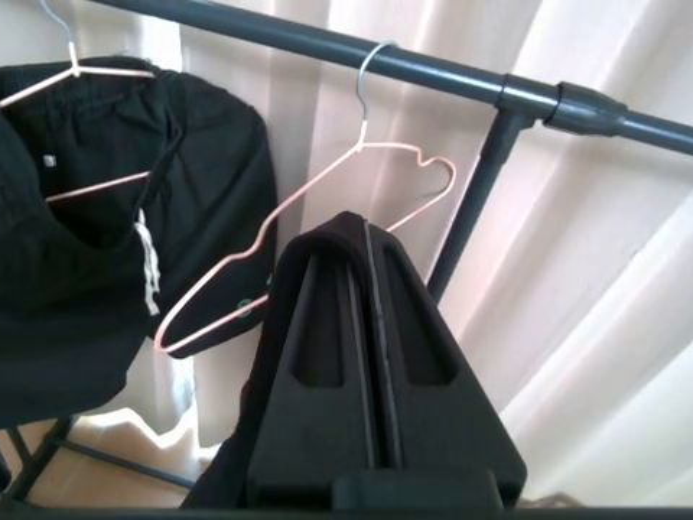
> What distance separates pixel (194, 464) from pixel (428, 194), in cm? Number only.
102.0
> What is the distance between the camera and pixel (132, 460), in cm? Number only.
122.6
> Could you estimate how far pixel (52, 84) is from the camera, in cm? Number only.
43.9
